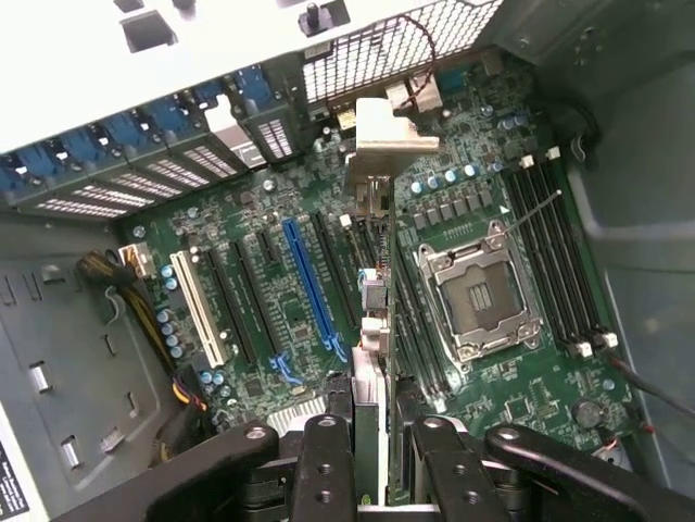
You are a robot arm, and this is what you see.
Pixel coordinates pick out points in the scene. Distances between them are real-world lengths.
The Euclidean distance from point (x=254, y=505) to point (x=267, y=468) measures 0.01 metres.
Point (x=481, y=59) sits 0.29 metres from the camera.
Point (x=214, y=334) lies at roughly 0.30 metres from the camera.
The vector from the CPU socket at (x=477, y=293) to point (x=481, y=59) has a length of 0.16 metres.
